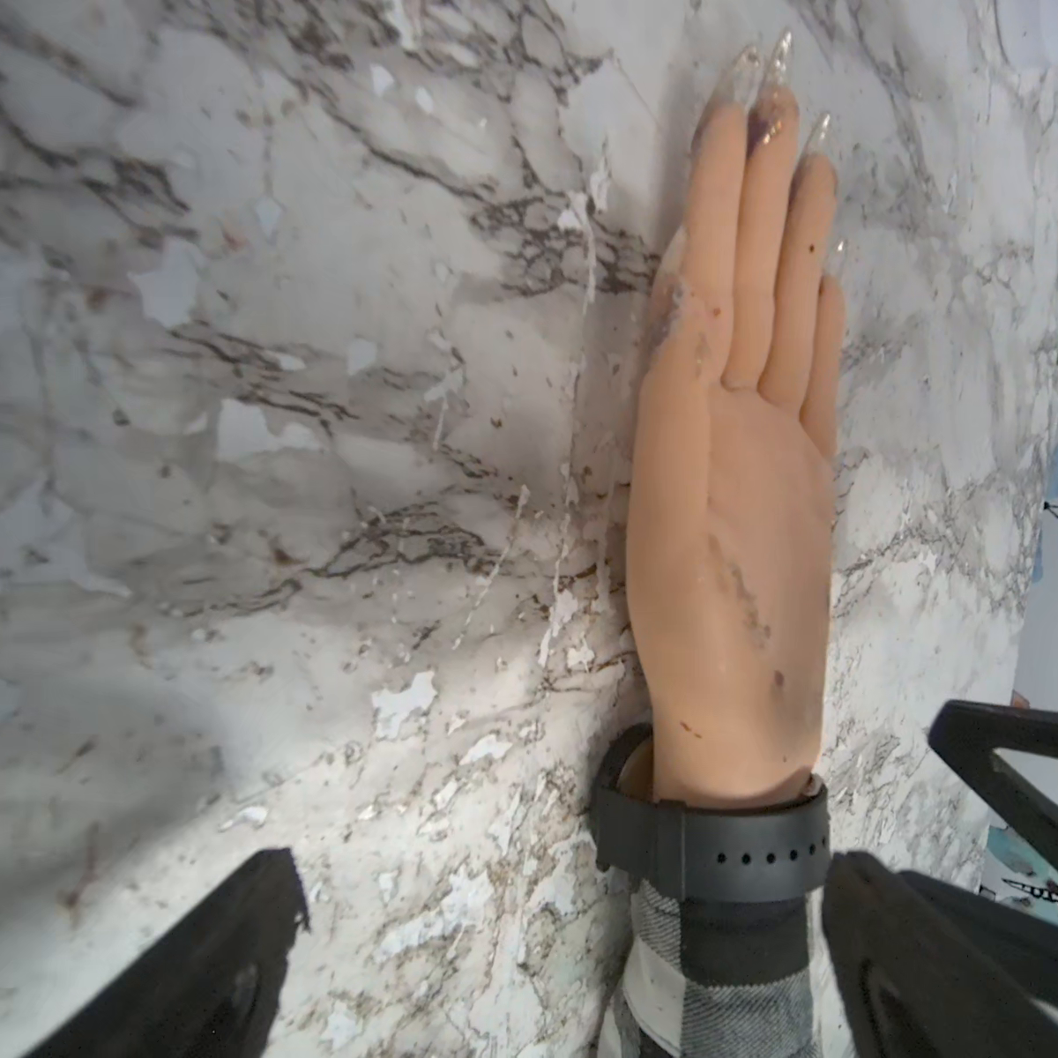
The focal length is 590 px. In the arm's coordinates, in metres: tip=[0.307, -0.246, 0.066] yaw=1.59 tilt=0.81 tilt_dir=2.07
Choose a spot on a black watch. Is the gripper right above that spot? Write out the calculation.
Black watch: at (752, 853)
Where the gripper would land: (399, 759)
Offset right in the image ≈ 0.072 m
Offset up in the image ≈ -0.031 m
Image right, in the arm's axes = (cos(yaw), sin(yaw)) = (cos(1.59), sin(1.59)) = (-0.019, 1.000)
Image up, in the arm's axes = (-sin(yaw), cos(yaw)) = (-1.000, -0.019)
Move = offset right × image right + offset up × image up = 0.072 × (-0.019, 1.000) + (-0.031) × (-1.000, -0.019) = (0.030, 0.073) m
Goal = tip + move = (0.307, -0.246) + (0.030, 0.073) = (0.337, -0.173) m
Distance to move = √(0.030² + 0.073²) = 0.079 m
Lined up (within 0.02 m)? 0.079 ≥ 0.02, so no
